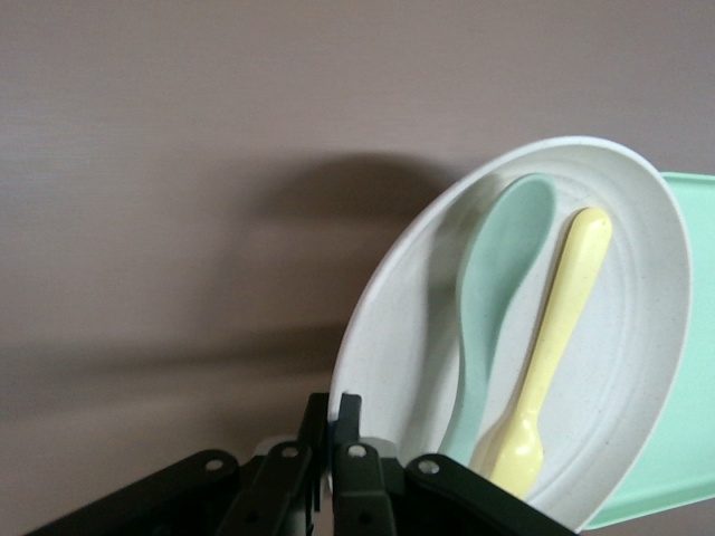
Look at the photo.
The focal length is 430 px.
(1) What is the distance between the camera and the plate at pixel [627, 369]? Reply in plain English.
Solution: It's roughly 0.231 meters from the lens.
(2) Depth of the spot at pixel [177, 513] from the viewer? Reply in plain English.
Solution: About 0.098 meters from the camera.
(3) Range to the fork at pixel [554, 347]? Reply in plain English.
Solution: About 0.214 meters from the camera.
